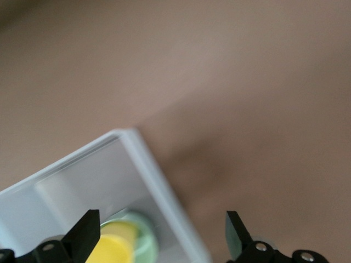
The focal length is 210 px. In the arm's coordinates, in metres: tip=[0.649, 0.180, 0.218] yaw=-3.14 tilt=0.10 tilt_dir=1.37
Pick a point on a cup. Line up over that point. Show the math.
Cup: pixel (114, 246)
Where the gripper would land: (173, 145)
Gap right in the image ≈ -0.076 m
Gap up in the image ≈ -0.104 m
Image right, in the arm's axes = (cos(yaw), sin(yaw)) = (cos(-3.14), sin(-3.14)) = (-1.000, -0.002)
Image up, in the arm's axes = (-sin(yaw), cos(yaw)) = (0.002, -1.000)
Move = gap right × image right + gap up × image up = -0.076 × (-1.000, -0.002) + (-0.104) × (0.002, -1.000) = (0.076, 0.104) m
Target = tip + move = (0.649, 0.180) + (0.076, 0.104) = (0.725, 0.284) m
Distance to move = √(0.076² + 0.104²) = 0.129 m
Lined up to begin with (within 0.02 m)? 0.129 ≥ 0.02, so no
